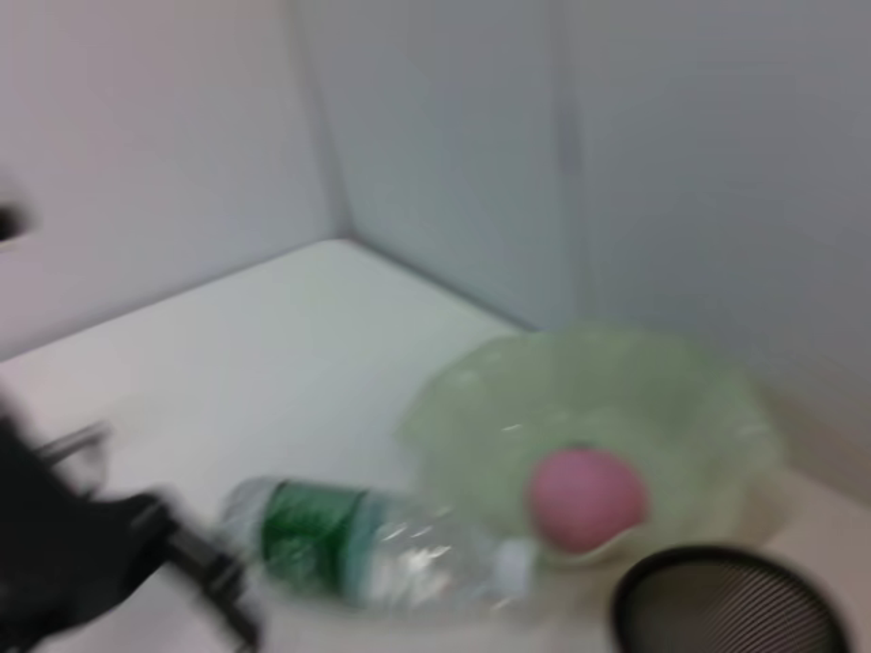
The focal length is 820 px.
From the image, the width of the bottle near <379, 551> is estimated at 2 inches.
